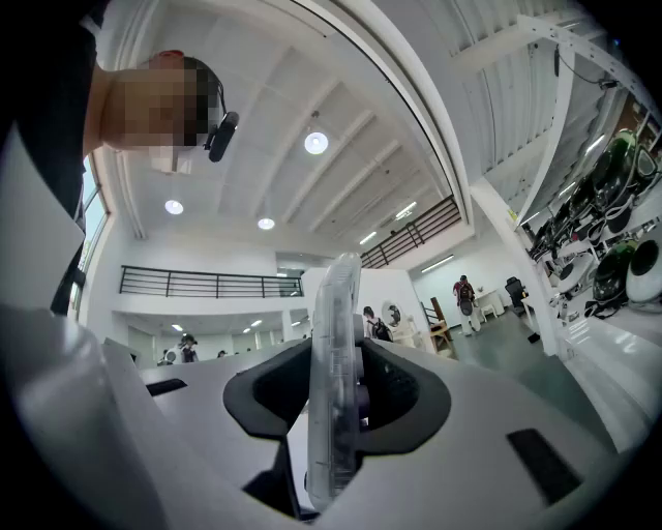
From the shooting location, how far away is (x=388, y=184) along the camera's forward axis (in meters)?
5.709

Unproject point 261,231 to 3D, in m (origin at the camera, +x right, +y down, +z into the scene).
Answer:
(-3.011, -1.259, 5.738)

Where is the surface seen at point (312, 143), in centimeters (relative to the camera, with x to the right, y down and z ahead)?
(-55.4, -273.5, 301.7)

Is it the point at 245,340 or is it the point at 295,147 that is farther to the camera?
the point at 245,340

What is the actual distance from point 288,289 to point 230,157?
4.649 metres

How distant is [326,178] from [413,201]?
408.8 centimetres

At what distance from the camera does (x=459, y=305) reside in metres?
3.197

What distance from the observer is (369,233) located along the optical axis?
814.4cm

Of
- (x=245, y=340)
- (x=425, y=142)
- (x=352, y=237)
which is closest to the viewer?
(x=425, y=142)

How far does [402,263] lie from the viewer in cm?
472.6

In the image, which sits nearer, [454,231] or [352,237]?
[454,231]

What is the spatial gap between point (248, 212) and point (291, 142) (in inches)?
122.17

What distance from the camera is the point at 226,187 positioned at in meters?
4.208

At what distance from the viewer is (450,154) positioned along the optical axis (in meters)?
1.437

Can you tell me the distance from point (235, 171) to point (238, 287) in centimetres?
363.0

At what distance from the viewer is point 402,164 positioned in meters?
4.929

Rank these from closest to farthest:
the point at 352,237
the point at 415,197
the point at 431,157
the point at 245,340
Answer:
the point at 431,157 < the point at 245,340 < the point at 415,197 < the point at 352,237

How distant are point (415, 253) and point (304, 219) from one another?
469.2 centimetres

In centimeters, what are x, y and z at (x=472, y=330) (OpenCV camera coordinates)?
(332.8, 166.9, 293.6)

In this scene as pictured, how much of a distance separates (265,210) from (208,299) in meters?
3.778

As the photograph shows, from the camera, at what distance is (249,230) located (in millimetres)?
5463

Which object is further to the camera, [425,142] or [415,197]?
[415,197]

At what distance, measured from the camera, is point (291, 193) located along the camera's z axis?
17.548ft
